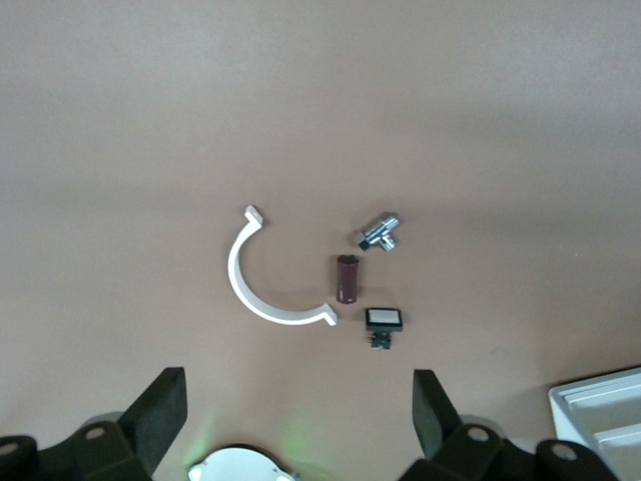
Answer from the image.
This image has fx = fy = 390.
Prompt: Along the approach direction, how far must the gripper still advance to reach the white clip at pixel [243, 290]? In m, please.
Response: 0.378 metres.

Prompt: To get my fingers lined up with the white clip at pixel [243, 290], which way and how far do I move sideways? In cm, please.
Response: 10.2 centimetres to the left.

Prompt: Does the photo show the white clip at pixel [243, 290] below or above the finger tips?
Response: Above.

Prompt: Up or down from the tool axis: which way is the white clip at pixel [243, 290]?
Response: Down.

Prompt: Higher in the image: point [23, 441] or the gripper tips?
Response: The gripper tips.

